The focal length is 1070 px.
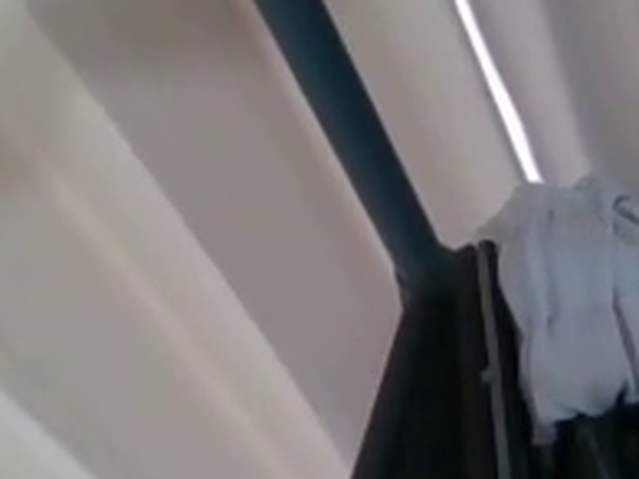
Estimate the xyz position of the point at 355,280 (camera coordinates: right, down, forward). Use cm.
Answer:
(3.0, 3.0, 78.2)

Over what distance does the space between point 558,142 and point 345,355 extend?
234 millimetres

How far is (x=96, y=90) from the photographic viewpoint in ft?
2.125

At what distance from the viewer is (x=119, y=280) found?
0.733 m

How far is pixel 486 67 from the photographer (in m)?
0.683

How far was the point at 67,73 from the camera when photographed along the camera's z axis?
25.16 inches

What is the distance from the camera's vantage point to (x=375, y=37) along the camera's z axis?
66.2 centimetres

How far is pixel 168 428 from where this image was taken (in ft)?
2.704

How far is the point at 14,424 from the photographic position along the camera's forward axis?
781mm

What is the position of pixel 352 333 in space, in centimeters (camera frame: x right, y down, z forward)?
(2.9, 7.1, 81.0)

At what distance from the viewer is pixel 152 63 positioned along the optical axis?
64.5 centimetres

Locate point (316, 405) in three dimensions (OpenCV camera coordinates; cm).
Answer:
(0.1, 13.1, 84.6)

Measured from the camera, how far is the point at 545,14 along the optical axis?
66.6cm
